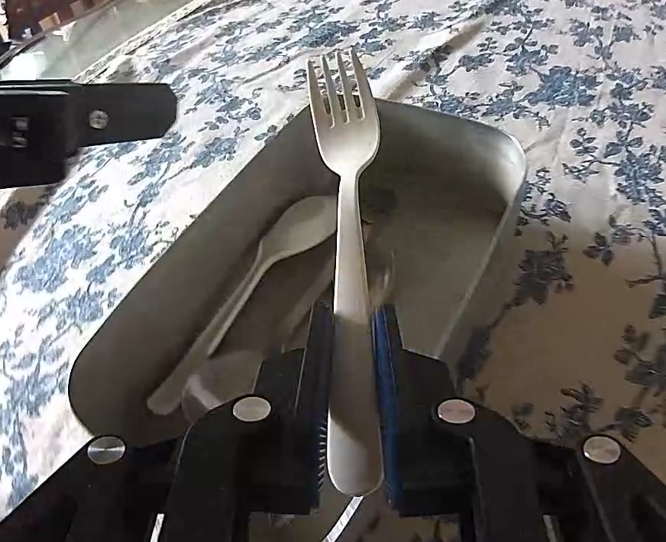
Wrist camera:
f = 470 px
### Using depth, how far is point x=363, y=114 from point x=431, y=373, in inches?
4.7 inches

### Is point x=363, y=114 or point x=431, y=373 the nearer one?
point x=431, y=373

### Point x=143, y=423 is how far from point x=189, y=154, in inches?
7.9 inches

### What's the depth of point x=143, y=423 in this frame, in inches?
7.9 inches

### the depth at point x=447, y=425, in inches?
3.1 inches

